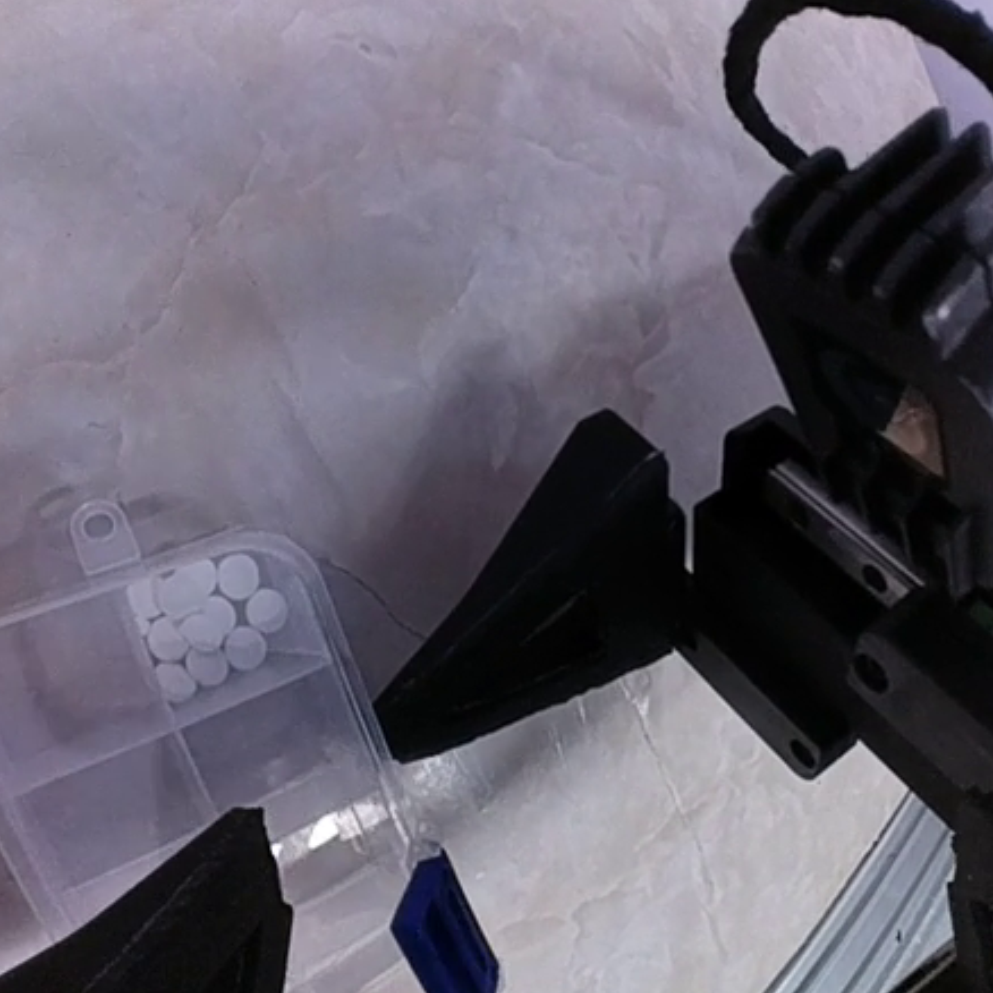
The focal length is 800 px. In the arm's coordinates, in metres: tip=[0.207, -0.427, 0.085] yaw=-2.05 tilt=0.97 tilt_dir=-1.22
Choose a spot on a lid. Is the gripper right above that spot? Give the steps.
Lid: pixel (153, 697)
Spot straight below the gripper: (344, 768)
Offset right in the picture ≈ -0.040 m
Offset up in the picture ≈ 0.015 m
Picture right, in the arm's axes = (cos(yaw), sin(yaw)) = (cos(-2.05), sin(-2.05)) = (-0.461, -0.887)
Picture up, in the arm's axes = (-sin(yaw), cos(yaw)) = (0.887, -0.461)
Move = offset right × picture right + offset up × picture up = -0.040 × (-0.461, -0.887) + 0.015 × (0.887, -0.461) = (0.032, 0.029) m
New position = tip + move = (0.207, -0.427) + (0.032, 0.029) = (0.239, -0.398) m
Distance to move = √(0.032² + 0.029²) = 0.043 m
Lined up (within 0.02 m)? 0.043 ≥ 0.02, so no
